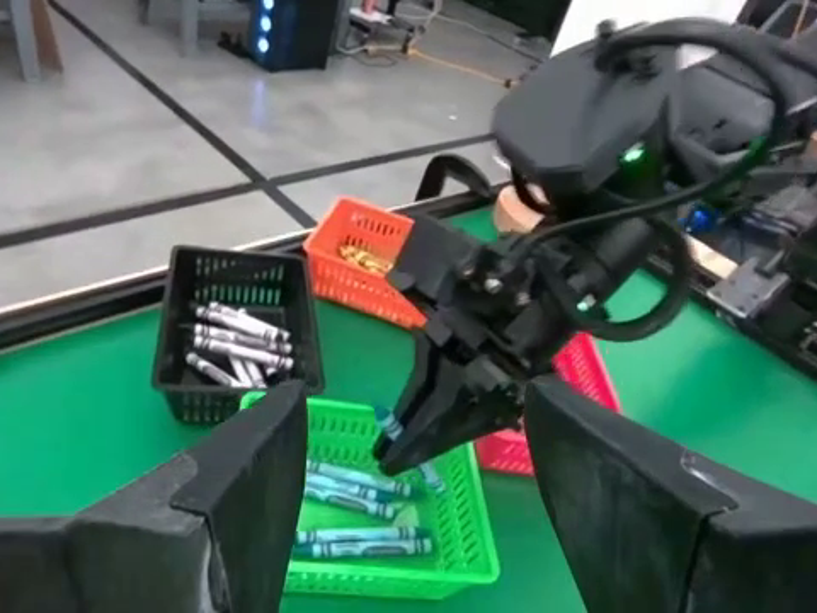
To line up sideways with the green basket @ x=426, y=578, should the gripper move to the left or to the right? right
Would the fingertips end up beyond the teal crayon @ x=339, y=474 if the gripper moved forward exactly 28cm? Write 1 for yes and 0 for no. 1
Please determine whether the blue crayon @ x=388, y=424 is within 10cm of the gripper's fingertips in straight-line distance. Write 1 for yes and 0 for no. 0
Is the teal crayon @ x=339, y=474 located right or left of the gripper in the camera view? left
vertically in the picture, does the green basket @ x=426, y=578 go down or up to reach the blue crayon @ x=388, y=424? up
